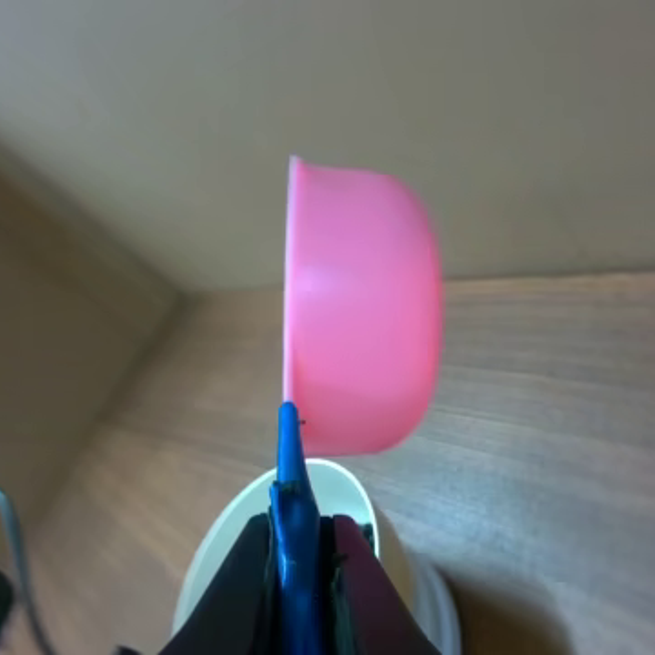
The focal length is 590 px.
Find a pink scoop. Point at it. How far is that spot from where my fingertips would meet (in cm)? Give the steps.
Where the fingertips would meet: at (304, 543), depth ≈ 9.5 cm
Pink scoop: at (361, 301), depth ≈ 13.4 cm
Ahead = object depth − fingertip depth = 13.4 − 9.5 = 3.9 cm
Right of the fingertips ≈ 1.3 cm
Down from the fingertips ≈ -4.0 cm
Straight-line distance = √(ahead² + right² + down²) = √(3.9² + 1.3² + (-4.0)²) = 5.7 cm
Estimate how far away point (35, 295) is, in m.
0.964
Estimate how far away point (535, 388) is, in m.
0.435
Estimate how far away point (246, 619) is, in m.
0.061
